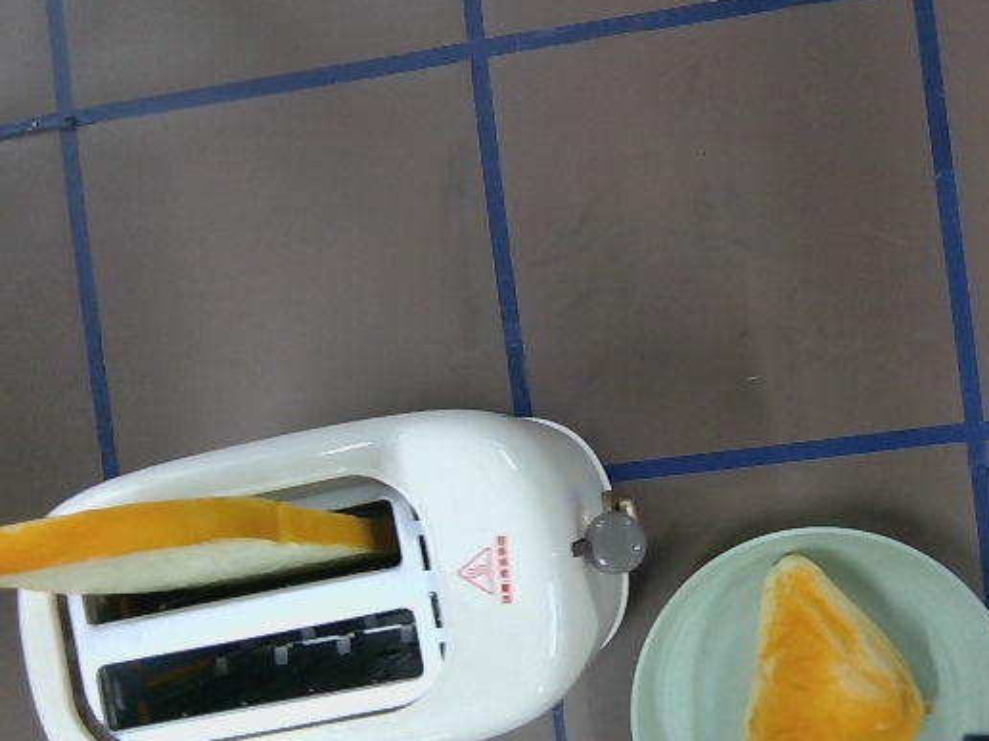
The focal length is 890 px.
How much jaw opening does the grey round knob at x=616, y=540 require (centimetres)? 2.4 centimetres
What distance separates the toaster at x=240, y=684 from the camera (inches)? 15.2 inches
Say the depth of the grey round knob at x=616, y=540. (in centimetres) 34.3 centimetres
